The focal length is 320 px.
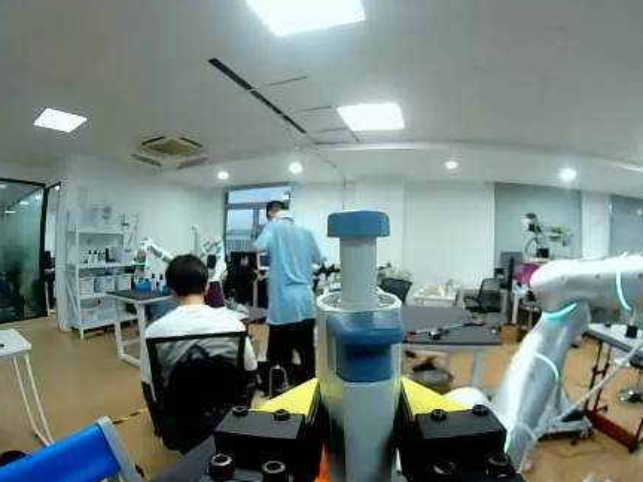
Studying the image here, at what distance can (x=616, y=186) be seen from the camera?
138.85 inches

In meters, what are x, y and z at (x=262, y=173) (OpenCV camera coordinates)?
(-1.007, -1.149, 5.233)

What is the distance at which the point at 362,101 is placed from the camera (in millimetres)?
2786

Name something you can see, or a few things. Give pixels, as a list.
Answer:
- pipette (359,307)

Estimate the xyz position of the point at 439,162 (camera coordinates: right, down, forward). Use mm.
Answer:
(1651, -1135, 4181)

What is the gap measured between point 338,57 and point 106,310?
435.5 centimetres

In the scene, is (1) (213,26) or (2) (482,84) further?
(2) (482,84)

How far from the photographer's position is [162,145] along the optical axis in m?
3.76

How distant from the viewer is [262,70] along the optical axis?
2.25 metres

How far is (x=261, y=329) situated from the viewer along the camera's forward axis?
442.9cm

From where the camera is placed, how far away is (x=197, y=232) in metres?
3.08

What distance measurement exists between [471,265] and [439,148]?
7.247ft

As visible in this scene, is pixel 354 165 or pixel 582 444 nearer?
pixel 582 444

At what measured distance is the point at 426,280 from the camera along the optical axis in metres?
4.96

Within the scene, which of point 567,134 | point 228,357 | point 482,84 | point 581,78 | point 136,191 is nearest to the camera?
point 228,357

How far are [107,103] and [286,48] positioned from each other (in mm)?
1916

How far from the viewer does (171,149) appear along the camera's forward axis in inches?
157.84

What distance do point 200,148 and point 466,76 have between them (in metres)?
3.44
